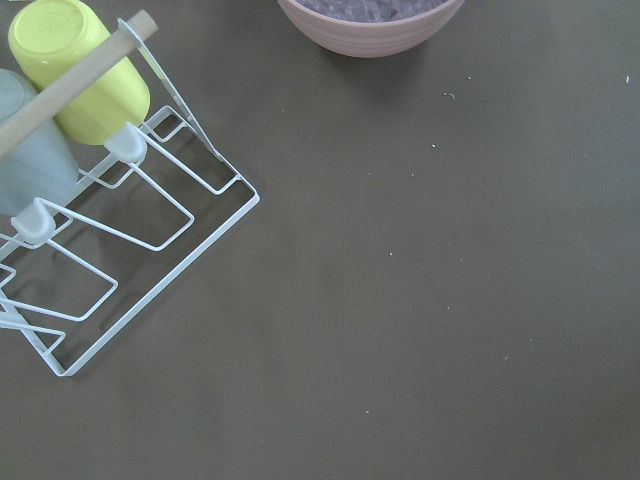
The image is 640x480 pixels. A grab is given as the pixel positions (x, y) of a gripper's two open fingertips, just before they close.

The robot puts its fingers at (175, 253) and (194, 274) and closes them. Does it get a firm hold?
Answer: No

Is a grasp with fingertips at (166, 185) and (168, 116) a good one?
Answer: Yes

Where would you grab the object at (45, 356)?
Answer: [[144, 168], [179, 145]]

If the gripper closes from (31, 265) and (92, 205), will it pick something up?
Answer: Yes

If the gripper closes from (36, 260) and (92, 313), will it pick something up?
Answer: No

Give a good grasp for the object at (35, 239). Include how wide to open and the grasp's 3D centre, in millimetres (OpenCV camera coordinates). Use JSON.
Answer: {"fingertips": [[29, 253], [81, 200]], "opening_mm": 45, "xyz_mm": [-166, -10, 292]}

